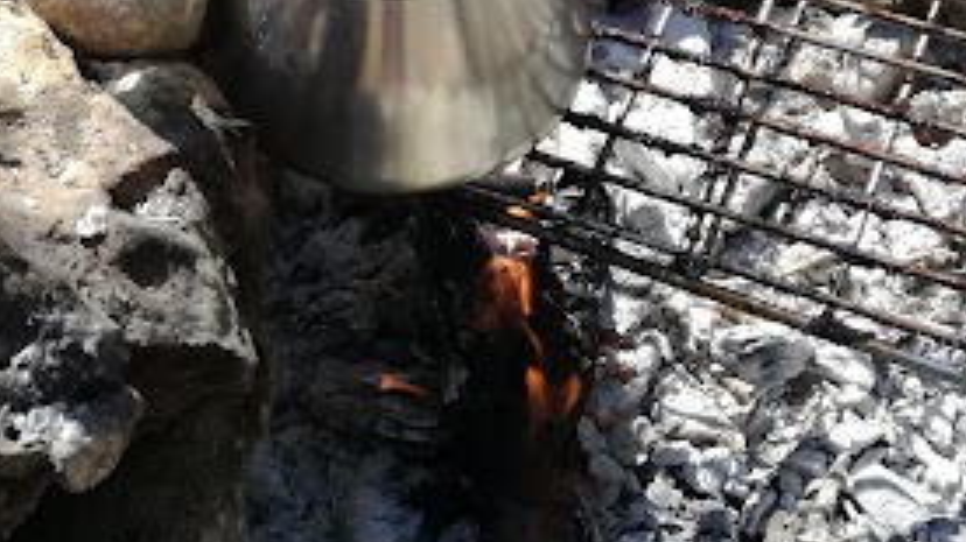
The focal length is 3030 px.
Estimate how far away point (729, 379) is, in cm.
96.3
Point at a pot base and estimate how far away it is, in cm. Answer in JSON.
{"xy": [400, 64], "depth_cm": 83.0}
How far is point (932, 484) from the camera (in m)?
0.930
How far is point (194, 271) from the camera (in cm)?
78.6
